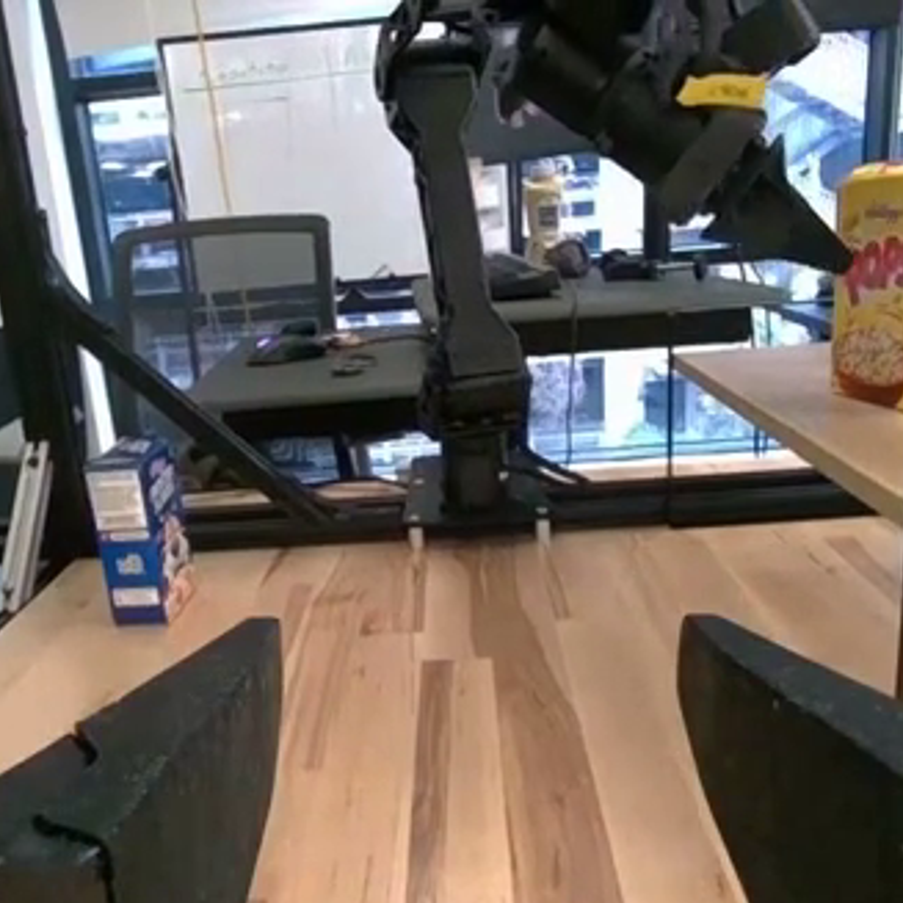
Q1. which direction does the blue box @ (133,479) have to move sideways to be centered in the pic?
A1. Right

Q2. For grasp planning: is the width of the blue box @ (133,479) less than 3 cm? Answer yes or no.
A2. No

